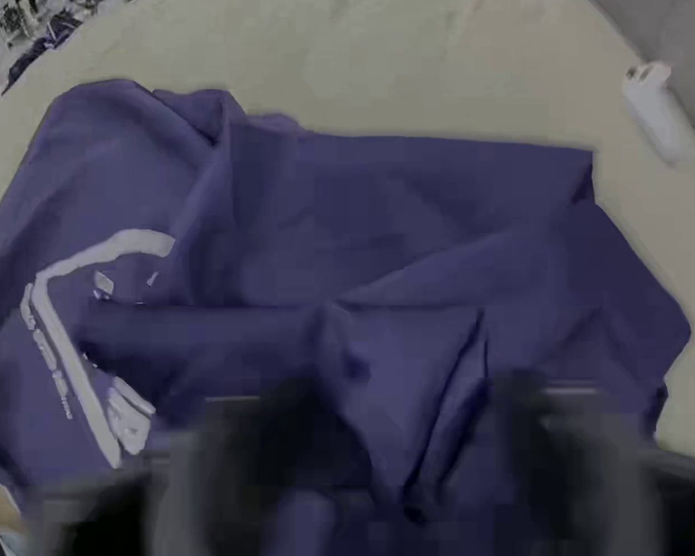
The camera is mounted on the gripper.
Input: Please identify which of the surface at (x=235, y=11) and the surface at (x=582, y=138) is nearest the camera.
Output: The surface at (x=582, y=138)
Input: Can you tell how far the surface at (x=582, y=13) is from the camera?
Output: Approximately 32.2 centimeters
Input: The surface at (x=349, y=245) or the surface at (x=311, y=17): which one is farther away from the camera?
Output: The surface at (x=311, y=17)
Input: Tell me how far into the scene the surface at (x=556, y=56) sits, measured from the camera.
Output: Approximately 24.9 centimeters
